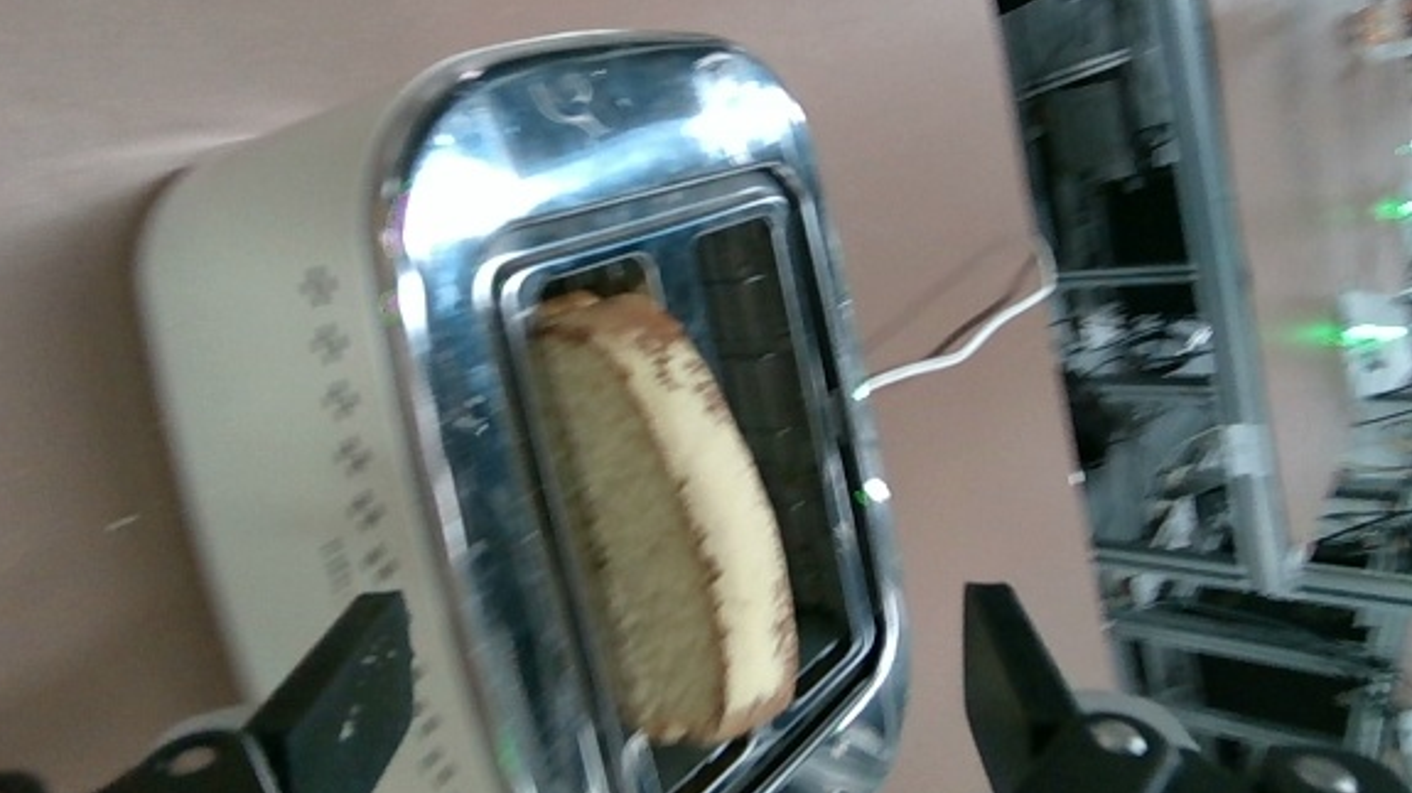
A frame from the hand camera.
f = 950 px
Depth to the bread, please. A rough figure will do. 20 centimeters
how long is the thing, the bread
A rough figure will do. 10 centimeters
